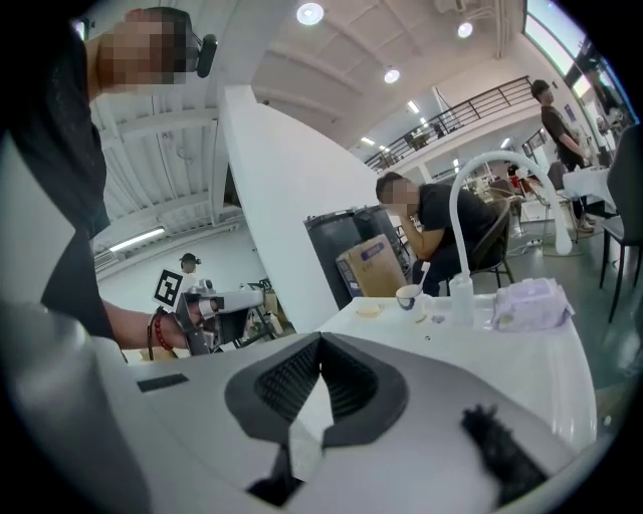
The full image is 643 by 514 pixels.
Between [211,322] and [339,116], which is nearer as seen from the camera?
[211,322]

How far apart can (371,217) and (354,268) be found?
932 mm

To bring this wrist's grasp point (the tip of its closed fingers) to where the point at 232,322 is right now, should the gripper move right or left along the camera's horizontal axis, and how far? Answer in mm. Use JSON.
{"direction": "left", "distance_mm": 154}

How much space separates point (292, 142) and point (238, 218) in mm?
2334

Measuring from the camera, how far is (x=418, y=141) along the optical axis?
4.122m

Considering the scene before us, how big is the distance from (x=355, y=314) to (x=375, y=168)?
255.35 inches

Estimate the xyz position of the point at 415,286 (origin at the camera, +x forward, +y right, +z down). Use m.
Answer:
(0.403, 0.271, 0.086)

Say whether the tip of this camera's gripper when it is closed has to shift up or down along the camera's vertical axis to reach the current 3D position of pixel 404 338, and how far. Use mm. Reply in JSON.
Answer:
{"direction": "down", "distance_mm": 165}

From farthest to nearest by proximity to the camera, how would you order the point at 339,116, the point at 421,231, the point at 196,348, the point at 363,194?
the point at 339,116
the point at 363,194
the point at 421,231
the point at 196,348

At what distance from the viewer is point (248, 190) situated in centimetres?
74.5

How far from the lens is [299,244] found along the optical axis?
844 mm

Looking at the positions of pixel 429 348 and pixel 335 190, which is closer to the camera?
pixel 429 348

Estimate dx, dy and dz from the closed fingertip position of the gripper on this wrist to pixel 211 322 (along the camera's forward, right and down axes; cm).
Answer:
(10.5, -18.3, 5.8)

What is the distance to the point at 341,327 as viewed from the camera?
51.3 centimetres

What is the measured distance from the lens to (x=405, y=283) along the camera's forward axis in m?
1.378

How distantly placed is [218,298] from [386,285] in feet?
3.967

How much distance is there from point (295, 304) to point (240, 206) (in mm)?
2957

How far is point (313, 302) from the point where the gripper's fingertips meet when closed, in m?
0.766

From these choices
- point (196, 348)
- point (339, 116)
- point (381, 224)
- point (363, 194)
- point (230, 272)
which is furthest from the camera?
point (339, 116)

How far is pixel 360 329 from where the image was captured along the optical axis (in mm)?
465

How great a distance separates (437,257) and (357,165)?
315.7 cm

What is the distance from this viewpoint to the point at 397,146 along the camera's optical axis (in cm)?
466.3

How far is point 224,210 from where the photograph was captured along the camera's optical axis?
9.389 ft

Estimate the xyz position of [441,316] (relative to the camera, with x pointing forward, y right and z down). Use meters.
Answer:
(0.347, 0.332, 0.167)

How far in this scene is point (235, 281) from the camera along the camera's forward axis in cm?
352.1

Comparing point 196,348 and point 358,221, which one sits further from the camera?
point 358,221

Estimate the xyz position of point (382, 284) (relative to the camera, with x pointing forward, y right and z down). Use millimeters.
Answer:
(1160, 472, 218)
